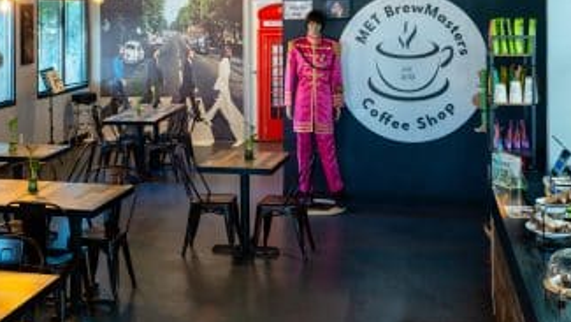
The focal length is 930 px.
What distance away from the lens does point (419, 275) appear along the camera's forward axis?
737 cm

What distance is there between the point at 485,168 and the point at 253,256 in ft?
10.6

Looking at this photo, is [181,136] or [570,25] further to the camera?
[181,136]

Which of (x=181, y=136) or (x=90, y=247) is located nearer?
(x=90, y=247)

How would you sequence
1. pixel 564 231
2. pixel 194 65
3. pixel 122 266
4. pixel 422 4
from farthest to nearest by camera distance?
pixel 194 65
pixel 422 4
pixel 122 266
pixel 564 231

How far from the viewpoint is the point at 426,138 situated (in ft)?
32.8

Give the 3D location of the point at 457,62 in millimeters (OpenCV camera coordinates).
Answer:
(1802, -1034, 9795)

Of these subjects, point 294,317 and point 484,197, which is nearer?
point 294,317

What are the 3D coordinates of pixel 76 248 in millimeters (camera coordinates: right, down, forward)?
(-1379, 580, 6079)

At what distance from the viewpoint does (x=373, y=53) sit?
391 inches

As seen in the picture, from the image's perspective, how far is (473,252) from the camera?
8.08 m

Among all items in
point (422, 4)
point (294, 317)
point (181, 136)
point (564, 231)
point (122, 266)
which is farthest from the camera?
point (181, 136)

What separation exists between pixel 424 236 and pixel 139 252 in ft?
8.59

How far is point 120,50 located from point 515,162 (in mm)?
10256

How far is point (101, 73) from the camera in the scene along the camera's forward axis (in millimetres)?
15028

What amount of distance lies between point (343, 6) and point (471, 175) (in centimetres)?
226

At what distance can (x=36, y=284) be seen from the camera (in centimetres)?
437

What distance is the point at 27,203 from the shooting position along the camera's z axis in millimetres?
5901

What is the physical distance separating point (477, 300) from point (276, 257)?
1815mm

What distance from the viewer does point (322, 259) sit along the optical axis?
782 centimetres

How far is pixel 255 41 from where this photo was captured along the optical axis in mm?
14677

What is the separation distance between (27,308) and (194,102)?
10.9m

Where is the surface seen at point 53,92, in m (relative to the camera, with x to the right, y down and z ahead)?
(-3.39, -1.00, 13.38)
